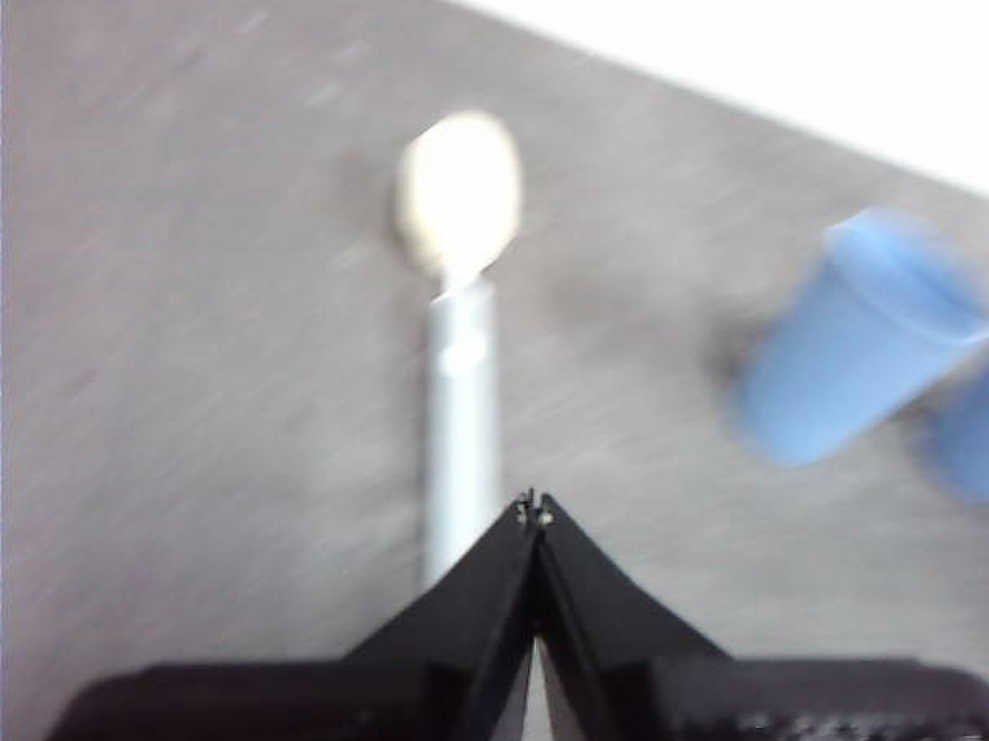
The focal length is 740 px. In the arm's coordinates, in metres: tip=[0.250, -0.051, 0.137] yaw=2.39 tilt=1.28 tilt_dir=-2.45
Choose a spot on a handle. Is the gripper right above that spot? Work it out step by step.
Handle: at (465, 500)
Going straight down, the gripper lands: below the image
Gap right in the image ≈ 0.019 m
Gap up in the image ≈ 0.101 m
Image right, in the arm's axes = (cos(yaw), sin(yaw)) = (cos(2.39), sin(2.39)) = (-0.731, 0.683)
Image up, in the arm's axes = (-sin(yaw), cos(yaw)) = (-0.683, -0.731)
Move = gap right × image right + gap up × image up = 0.019 × (-0.731, 0.683) + 0.101 × (-0.683, -0.731) = (-0.083, -0.061) m
New position = tip + move = (0.250, -0.051) + (-0.083, -0.061) = (0.167, -0.112) m
Length of the move = √((-0.083)² + (-0.061)²) = 0.103 m
Lined up (within 0.02 m)? 0.103 ≥ 0.02, so no
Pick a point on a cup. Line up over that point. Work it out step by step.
Cup: at (888, 311)
Going straight down, the gripper lands: below the image
Gap right in the image ≈ 0.166 m
Gap up in the image ≈ 0.173 m
Image right, in the arm's axes = (cos(yaw), sin(yaw)) = (cos(2.39), sin(2.39)) = (-0.731, 0.683)
Image up, in the arm's axes = (-sin(yaw), cos(yaw)) = (-0.683, -0.731)
Move = gap right × image right + gap up × image up = 0.166 × (-0.731, 0.683) + 0.173 × (-0.683, -0.731) = (-0.240, -0.013) m
New position = tip + move = (0.250, -0.051) + (-0.240, -0.013) = (0.010, -0.064) m
Length of the move = √((-0.240)² + (-0.013)²) = 0.240 m
Lined up to begin with (within 0.02 m)? 0.240 ≥ 0.02, so no
